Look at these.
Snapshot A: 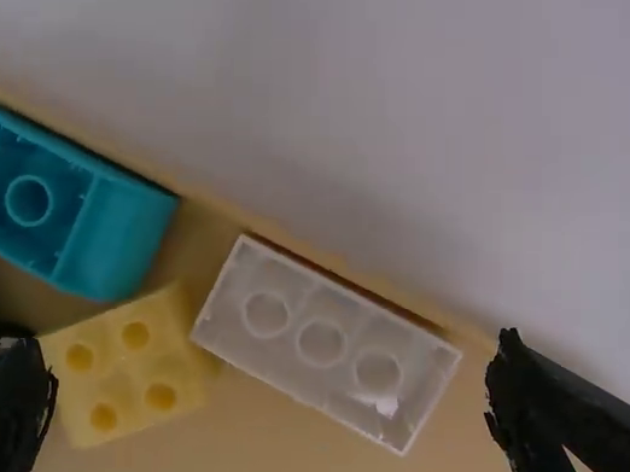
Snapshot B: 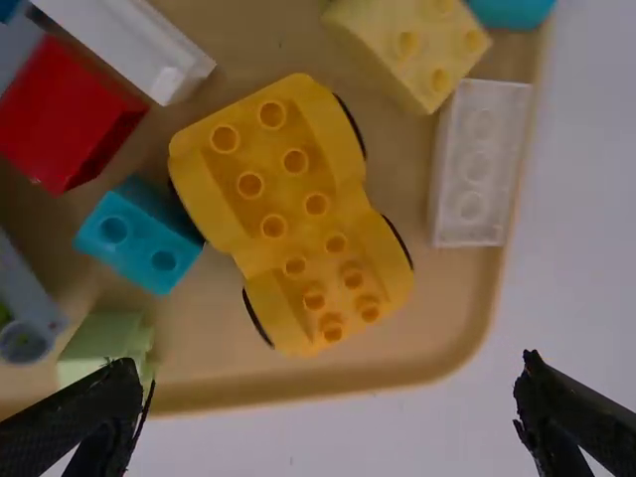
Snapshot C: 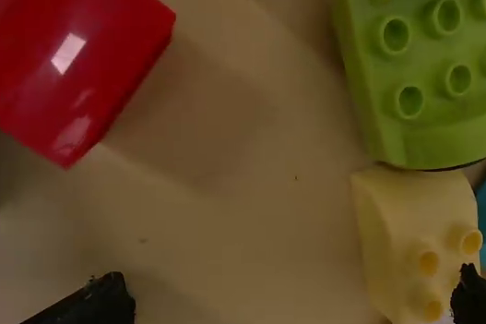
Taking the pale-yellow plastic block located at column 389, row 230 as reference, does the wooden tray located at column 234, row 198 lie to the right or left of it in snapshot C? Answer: left
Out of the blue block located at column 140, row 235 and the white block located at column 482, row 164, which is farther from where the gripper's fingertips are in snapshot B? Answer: the white block
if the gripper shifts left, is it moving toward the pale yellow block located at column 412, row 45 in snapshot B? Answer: no
